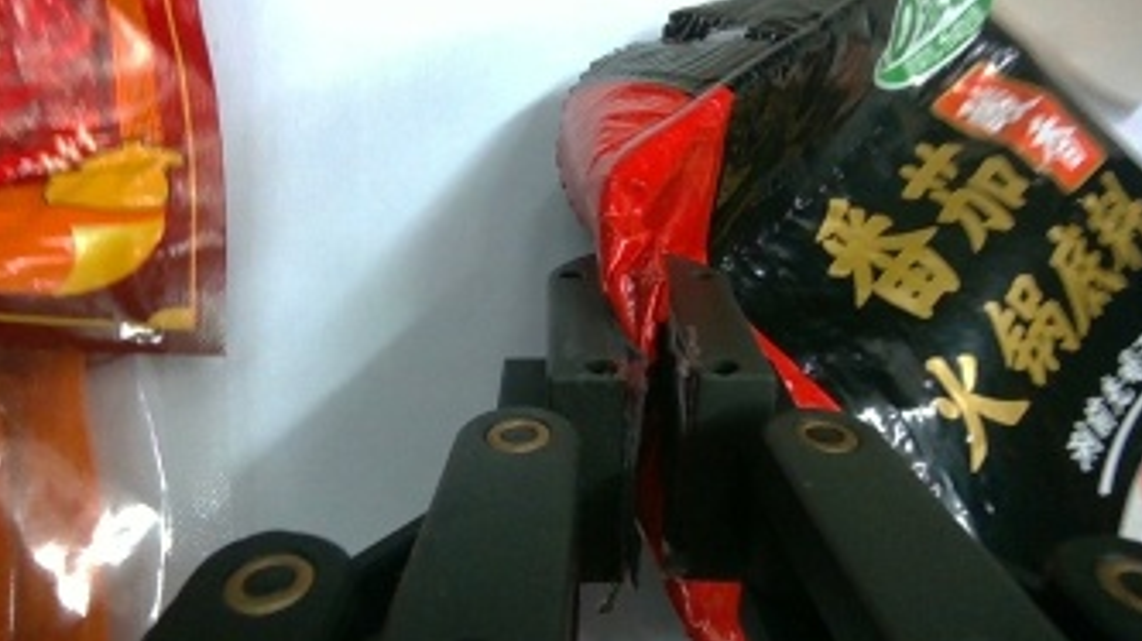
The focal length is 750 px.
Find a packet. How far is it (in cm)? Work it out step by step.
Pixel: (835, 145)
Edge pixels: (689, 7), (1119, 524)
Span in the image = √((1119 - 689)² + (524 - 7)²) = 672 px
Real span ≈ 10.8 cm
Depth = focal length · real span / span in the image = 750 · 10.8 / 672 = 12.1 cm
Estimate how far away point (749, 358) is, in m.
0.08
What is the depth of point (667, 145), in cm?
9.0
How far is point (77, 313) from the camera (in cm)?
9.5
